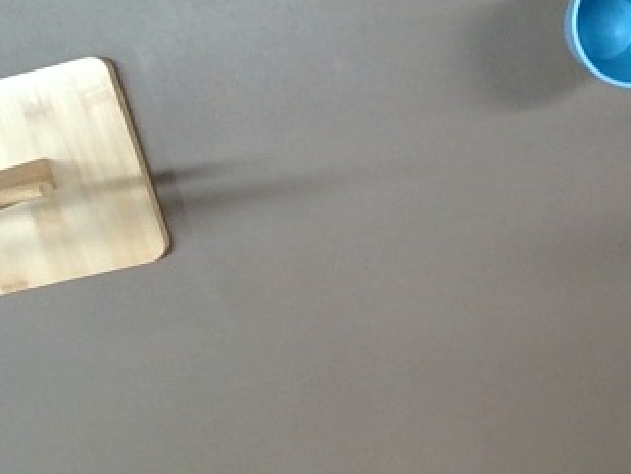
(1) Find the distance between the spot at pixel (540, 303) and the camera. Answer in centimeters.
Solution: 61.9 centimeters
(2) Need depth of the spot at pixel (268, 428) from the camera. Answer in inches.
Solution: 26.9 inches
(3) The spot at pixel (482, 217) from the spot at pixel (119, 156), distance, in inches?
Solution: 11.1 inches
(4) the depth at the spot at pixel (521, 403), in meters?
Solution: 0.641 meters
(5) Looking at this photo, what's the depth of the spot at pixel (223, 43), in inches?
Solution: 24.1 inches
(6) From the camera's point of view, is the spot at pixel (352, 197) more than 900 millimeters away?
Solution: nope
